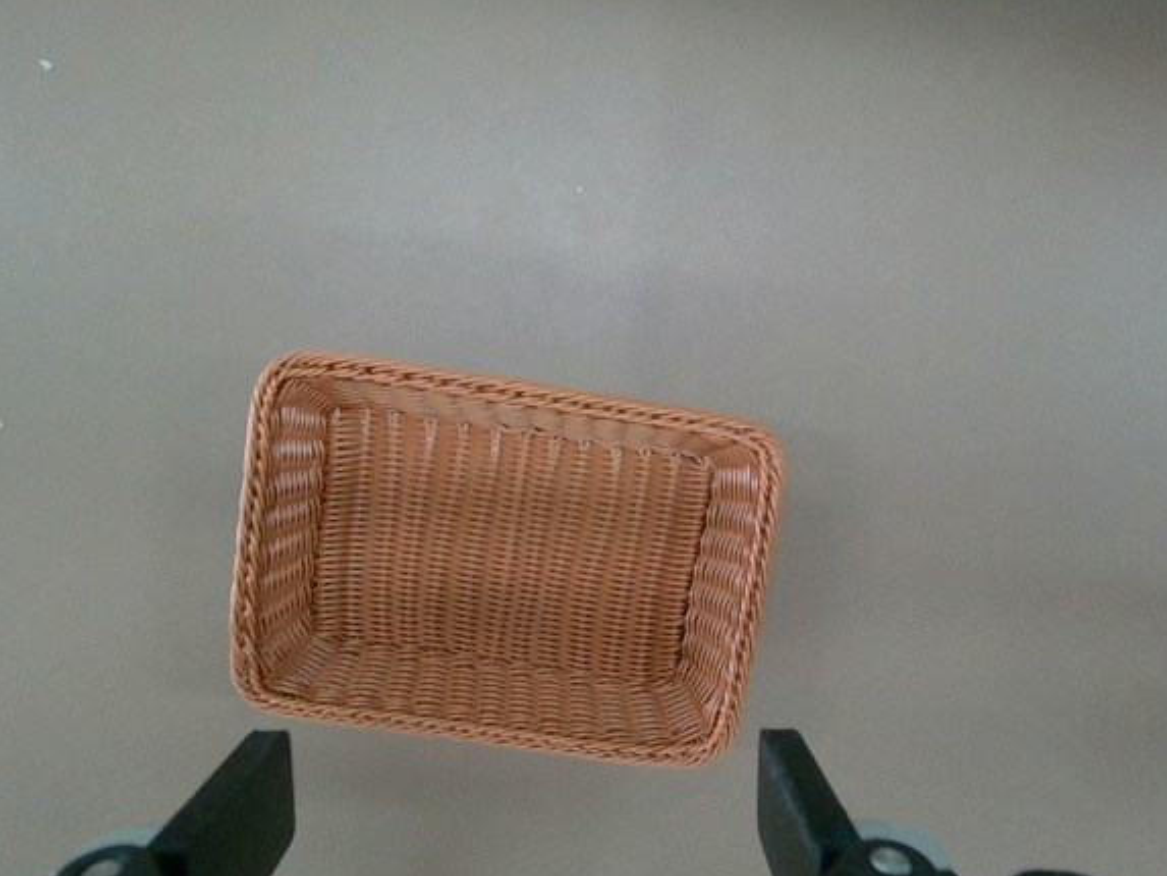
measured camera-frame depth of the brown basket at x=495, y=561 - 58 centimeters
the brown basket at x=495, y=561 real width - 24 centimeters
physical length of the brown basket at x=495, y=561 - 34 centimeters
